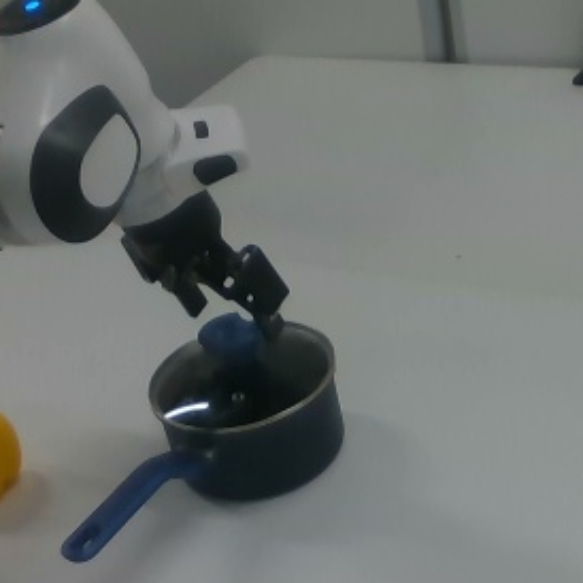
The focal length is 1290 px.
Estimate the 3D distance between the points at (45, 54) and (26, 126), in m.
0.054
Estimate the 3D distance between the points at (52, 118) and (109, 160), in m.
0.047
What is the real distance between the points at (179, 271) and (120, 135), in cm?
21.7
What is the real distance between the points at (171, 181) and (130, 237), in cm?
7.5
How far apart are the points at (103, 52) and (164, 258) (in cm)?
19.0
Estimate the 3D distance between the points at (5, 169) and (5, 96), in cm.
5.4
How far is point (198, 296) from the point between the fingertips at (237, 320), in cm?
4.6
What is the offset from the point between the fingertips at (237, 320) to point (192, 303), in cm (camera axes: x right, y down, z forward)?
-4.2, -1.6, 1.3
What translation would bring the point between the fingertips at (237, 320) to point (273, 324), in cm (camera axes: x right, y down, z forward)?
3.7, 0.5, -4.6
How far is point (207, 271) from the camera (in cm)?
106.7
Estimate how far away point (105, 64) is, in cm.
90.3
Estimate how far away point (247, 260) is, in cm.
103.9
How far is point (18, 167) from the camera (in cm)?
84.9
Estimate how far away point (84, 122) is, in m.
0.871
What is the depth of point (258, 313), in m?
1.083
